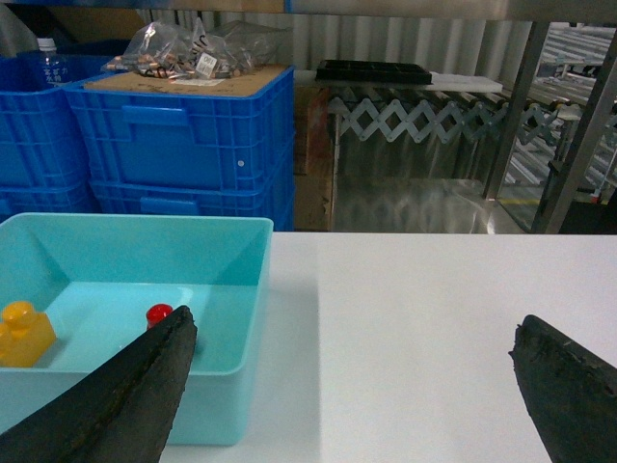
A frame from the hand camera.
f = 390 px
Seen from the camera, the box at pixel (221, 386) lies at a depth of 0.279 m.
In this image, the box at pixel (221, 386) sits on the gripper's left.
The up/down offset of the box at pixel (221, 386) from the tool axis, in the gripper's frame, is 0.161 m down.
